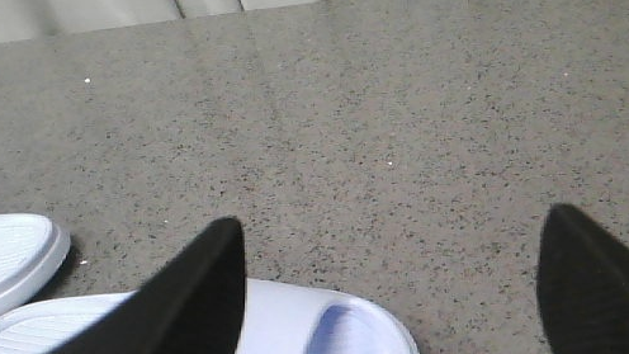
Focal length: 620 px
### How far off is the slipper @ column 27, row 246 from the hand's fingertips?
The fingertips are 35.2 centimeters from the slipper @ column 27, row 246.

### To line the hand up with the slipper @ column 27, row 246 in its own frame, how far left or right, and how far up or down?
The sideways and vertical offset from the gripper's axis to the slipper @ column 27, row 246 is 22.1 centimeters left and 15.4 centimeters down.

